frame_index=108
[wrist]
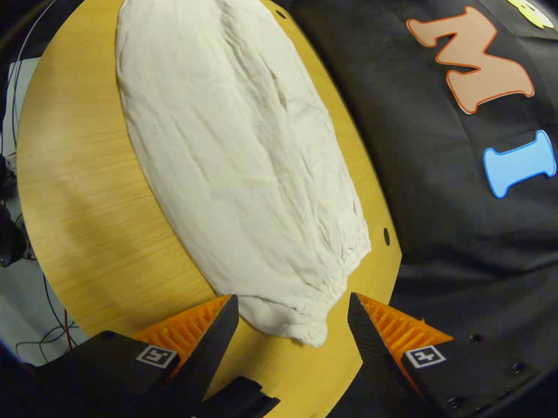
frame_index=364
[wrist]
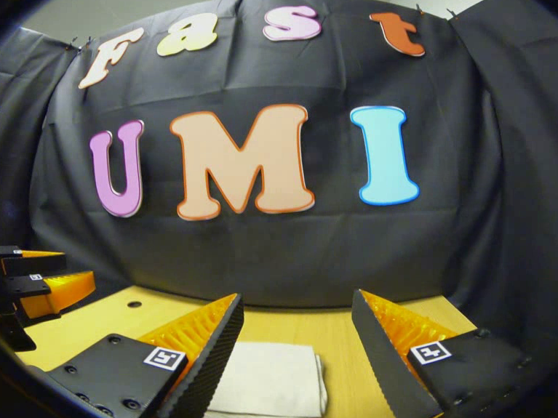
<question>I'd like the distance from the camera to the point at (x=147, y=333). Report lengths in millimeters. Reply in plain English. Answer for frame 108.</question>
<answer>The point at (x=147, y=333) appears at a camera distance of 87 millimetres.</answer>
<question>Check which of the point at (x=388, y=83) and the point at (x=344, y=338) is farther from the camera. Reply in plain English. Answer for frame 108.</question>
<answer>Of the pair the point at (x=388, y=83) and the point at (x=344, y=338), the one farther out is the point at (x=388, y=83).</answer>
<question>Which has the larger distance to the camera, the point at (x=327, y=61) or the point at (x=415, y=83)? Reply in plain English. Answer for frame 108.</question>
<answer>In terms of distance to the camera, between the point at (x=327, y=61) and the point at (x=415, y=83) the larger belongs to the point at (x=327, y=61).</answer>
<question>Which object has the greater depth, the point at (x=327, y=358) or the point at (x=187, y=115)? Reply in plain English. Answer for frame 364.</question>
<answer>Measured from the camera, the farther of the point at (x=327, y=358) and the point at (x=187, y=115) is the point at (x=187, y=115).</answer>
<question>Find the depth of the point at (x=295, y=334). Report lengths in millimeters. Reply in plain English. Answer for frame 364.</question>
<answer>The picture puts the point at (x=295, y=334) at a depth of 503 millimetres.</answer>
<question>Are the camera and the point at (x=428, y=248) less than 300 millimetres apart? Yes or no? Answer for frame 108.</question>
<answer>no</answer>
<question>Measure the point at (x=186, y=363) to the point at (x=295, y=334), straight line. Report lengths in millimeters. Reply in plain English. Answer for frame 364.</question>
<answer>The distance of the point at (x=186, y=363) from the point at (x=295, y=334) is about 526 millimetres.</answer>
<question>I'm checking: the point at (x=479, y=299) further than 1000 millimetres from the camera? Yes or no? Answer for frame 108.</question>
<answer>no</answer>
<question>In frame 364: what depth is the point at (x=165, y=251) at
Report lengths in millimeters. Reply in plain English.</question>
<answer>The distance between the lens and the point at (x=165, y=251) is 684 millimetres.</answer>
